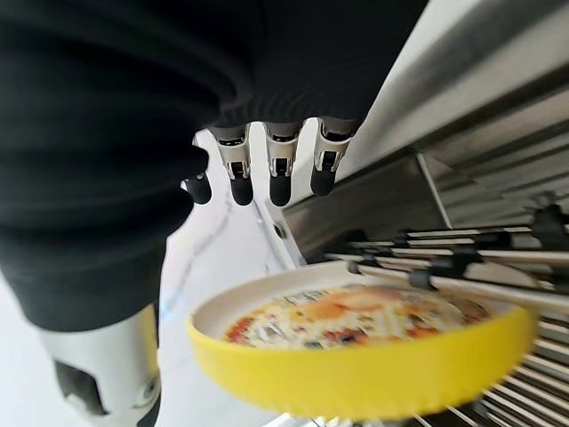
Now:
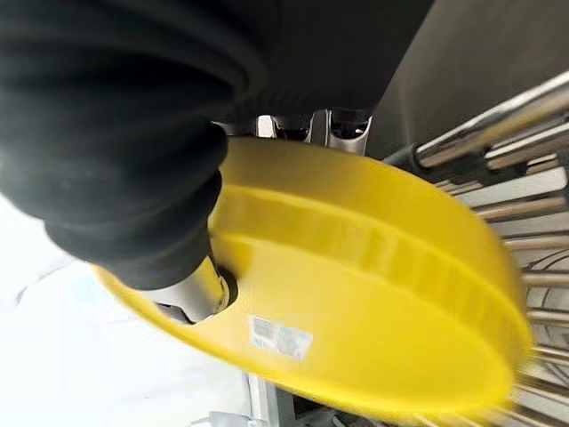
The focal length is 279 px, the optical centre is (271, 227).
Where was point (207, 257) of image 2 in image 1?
on the gripper
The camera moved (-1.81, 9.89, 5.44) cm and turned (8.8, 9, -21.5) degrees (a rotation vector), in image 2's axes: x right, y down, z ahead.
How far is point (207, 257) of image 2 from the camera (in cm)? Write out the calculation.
Match in image 1: it moves with the camera, so can't triangulate
Depth by eye ~ 9.1 cm
